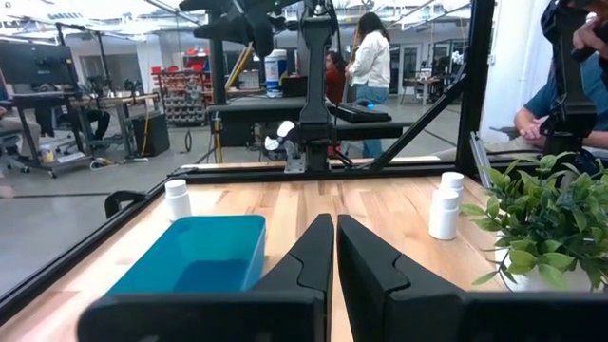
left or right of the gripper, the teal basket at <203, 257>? left
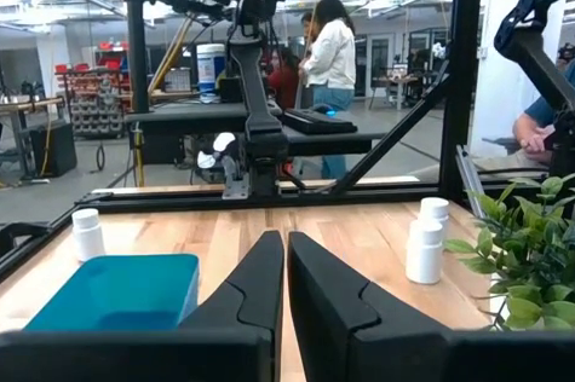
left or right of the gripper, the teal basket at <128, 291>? left
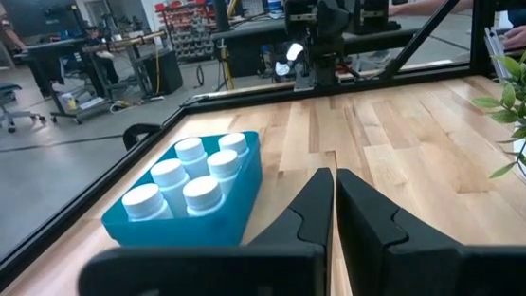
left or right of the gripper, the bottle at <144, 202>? left
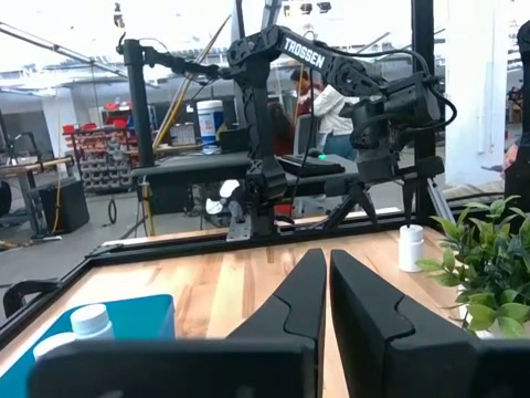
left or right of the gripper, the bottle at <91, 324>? left
